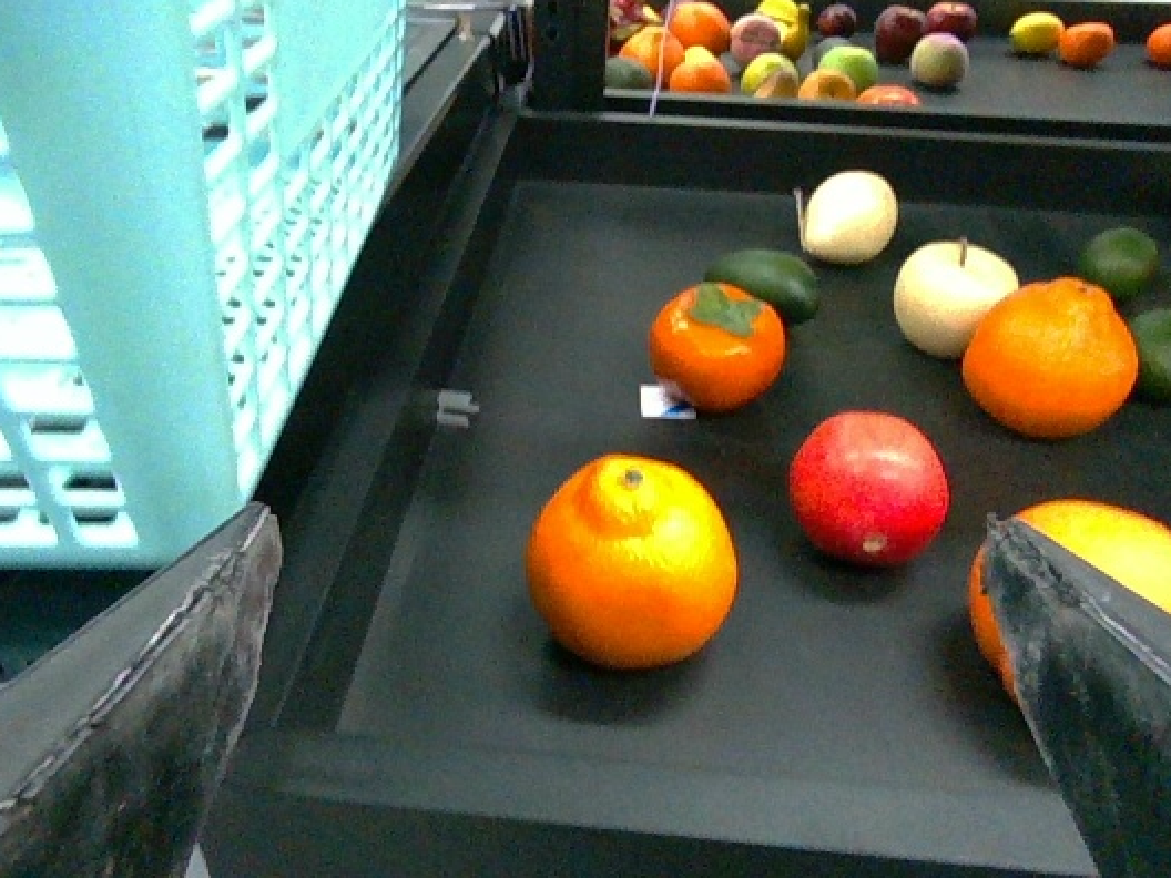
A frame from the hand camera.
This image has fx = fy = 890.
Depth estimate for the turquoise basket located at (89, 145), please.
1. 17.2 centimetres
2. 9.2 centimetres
1.
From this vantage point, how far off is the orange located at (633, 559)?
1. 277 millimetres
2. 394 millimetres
2.
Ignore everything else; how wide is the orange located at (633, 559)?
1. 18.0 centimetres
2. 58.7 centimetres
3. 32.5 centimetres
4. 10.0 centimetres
4.
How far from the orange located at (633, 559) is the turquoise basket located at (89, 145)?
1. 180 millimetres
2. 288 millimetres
2.
